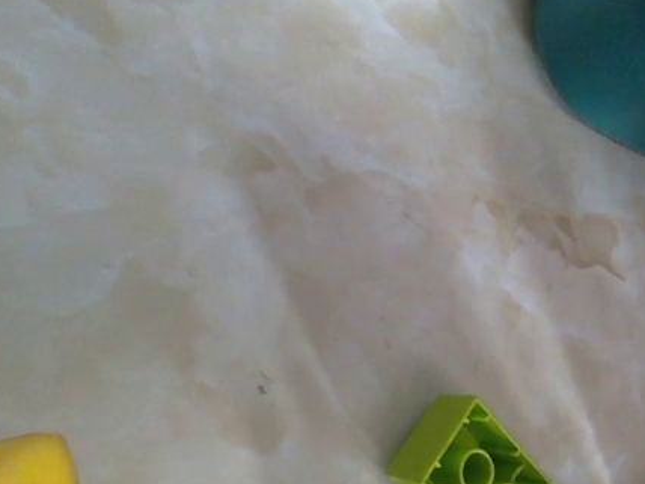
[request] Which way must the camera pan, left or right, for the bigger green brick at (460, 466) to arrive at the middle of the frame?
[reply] Right
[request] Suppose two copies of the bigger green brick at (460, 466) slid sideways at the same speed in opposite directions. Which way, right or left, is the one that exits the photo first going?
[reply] Right
